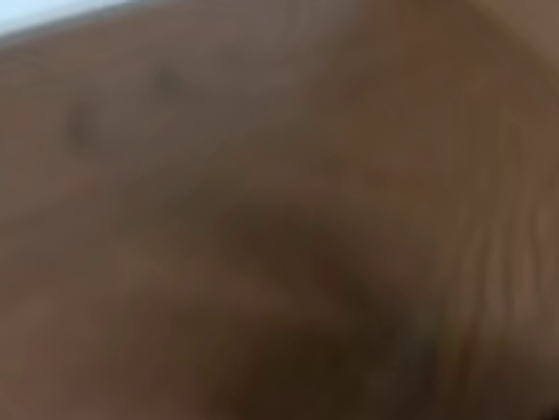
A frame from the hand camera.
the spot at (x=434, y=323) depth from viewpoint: 51 cm.
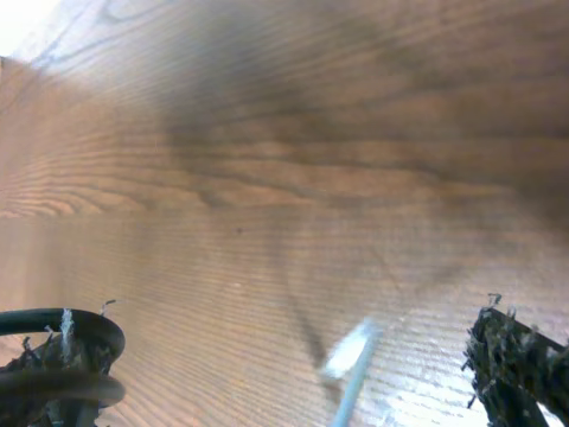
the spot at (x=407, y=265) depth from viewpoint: 18 cm.
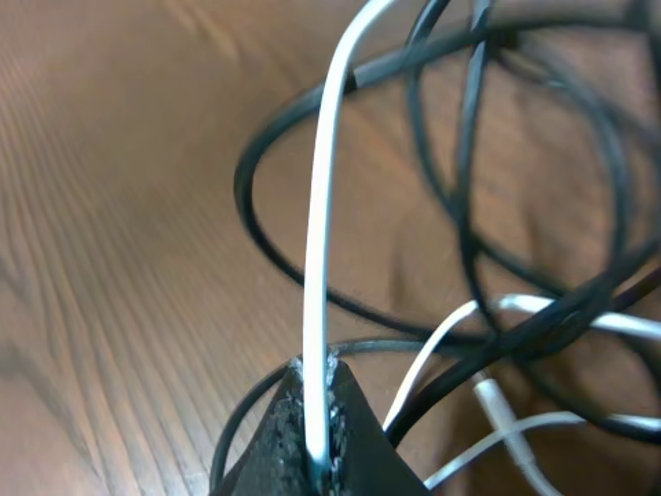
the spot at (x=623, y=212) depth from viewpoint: 19 cm.
